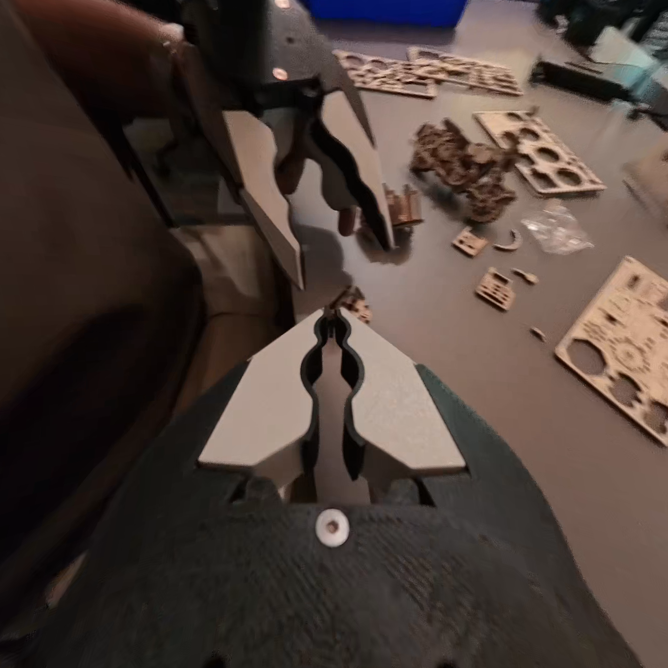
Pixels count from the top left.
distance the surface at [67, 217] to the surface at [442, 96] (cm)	46
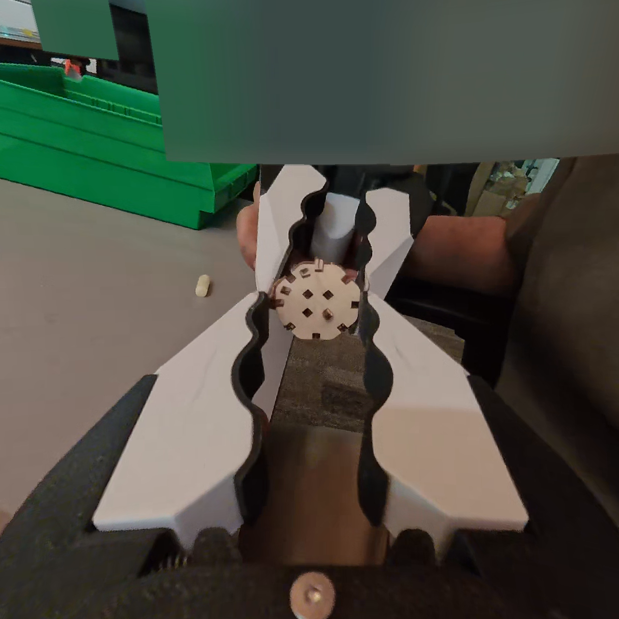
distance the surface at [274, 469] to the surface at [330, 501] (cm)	3
